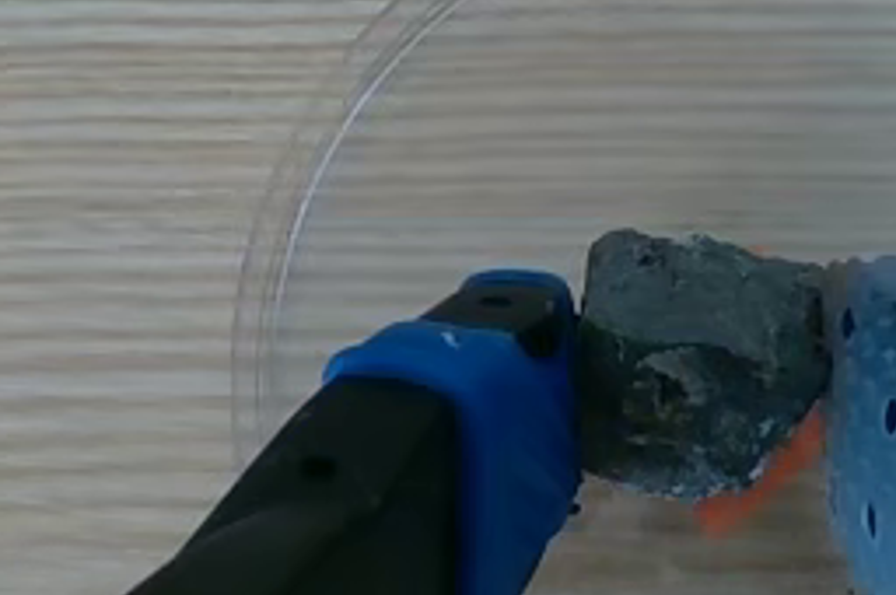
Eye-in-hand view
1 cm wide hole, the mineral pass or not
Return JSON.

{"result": false}

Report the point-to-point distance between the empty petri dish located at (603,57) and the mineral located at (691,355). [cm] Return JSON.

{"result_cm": 3.1}

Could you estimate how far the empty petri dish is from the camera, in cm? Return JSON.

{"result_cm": 13.8}

